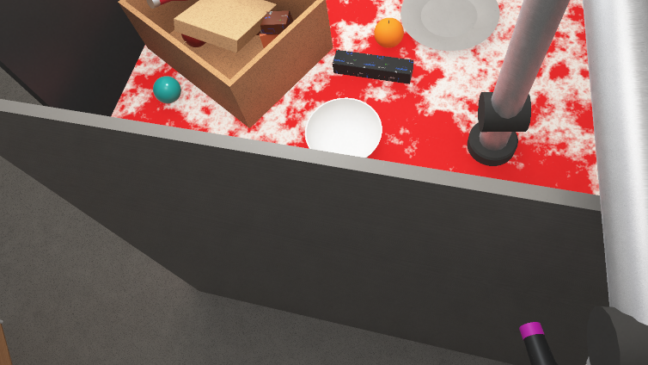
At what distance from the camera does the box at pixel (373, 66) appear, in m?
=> 1.20
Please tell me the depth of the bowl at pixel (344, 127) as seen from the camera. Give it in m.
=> 1.17
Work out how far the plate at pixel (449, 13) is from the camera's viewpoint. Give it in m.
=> 1.28
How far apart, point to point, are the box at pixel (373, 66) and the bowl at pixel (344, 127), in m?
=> 0.16
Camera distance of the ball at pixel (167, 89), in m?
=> 1.21
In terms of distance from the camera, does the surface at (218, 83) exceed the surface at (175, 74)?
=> no
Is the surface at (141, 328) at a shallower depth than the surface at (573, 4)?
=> no
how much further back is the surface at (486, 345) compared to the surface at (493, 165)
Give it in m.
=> 0.49
